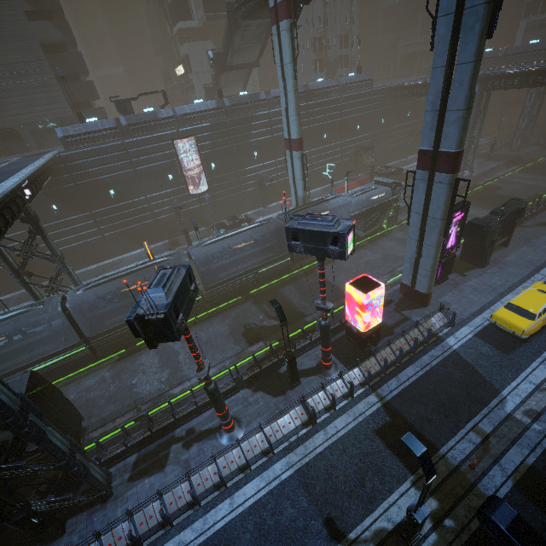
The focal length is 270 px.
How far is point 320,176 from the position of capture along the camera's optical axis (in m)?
43.5

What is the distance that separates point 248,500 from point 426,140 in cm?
1919

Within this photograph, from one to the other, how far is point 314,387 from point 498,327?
11054 millimetres

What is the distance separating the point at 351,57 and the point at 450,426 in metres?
64.5

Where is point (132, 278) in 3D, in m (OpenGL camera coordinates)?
(-14.68, -0.58, -28.56)

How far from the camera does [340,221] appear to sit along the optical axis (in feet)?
35.4

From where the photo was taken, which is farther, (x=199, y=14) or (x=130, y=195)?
(x=199, y=14)

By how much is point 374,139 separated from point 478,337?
39.3 metres

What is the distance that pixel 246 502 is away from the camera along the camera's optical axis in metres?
11.4

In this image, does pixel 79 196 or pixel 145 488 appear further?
pixel 79 196

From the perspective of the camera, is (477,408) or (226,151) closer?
(477,408)

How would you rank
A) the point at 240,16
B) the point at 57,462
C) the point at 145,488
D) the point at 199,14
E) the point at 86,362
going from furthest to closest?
the point at 199,14
the point at 240,16
the point at 86,362
the point at 145,488
the point at 57,462

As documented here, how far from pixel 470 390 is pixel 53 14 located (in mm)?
56590

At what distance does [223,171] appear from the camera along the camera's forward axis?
35.7m

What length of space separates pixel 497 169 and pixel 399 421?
4455 centimetres

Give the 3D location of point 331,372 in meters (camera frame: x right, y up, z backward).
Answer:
(3.36, -5.71, -15.70)

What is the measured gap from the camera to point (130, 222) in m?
32.6

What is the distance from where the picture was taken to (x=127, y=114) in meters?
30.4

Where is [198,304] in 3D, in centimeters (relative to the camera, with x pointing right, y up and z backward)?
(-590, -246, -2156)

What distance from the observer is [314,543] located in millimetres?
10117

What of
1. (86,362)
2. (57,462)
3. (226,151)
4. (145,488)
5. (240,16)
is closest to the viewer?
(57,462)

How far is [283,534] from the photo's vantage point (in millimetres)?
10438

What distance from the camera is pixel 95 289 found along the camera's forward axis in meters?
27.8
